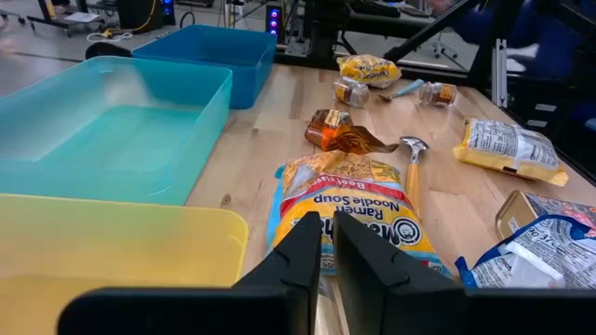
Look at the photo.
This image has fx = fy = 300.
1. Suppose an object were set at the exact midpoint of the jar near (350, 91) and the ramen noodle packet near (506, 148). Would it show up left of the jar in the image?
A: yes
B: no
B
2. If you slide a sheet of paper up over the printed photo from its bottom edge, which of the ramen noodle packet near (506, 148) or the jar gets hidden first?
A: the jar
B: the ramen noodle packet
B
3. Should a person facing the camera turn left to look at the ramen noodle packet near (506, 148)?
A: yes
B: no
A
